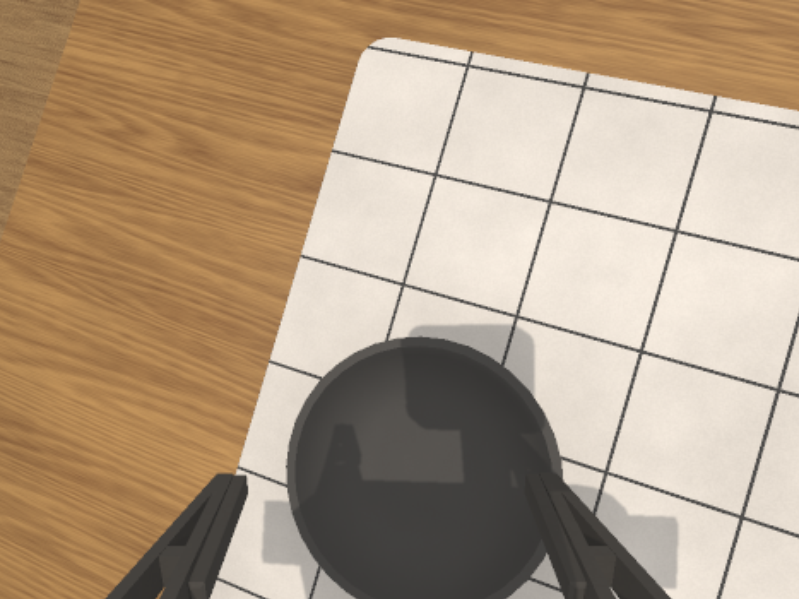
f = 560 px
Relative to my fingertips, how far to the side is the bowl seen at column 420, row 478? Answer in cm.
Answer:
Right: 1.2 centimetres.
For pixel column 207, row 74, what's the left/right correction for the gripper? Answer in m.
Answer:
Left: 0.073 metres.
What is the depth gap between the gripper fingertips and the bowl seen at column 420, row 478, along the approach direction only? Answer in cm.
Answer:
8.4 centimetres.
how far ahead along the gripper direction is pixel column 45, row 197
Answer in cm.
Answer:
16.1 centimetres.
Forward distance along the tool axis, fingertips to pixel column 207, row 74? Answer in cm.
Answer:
16.5 centimetres.
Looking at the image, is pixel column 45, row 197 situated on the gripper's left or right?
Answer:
Left.
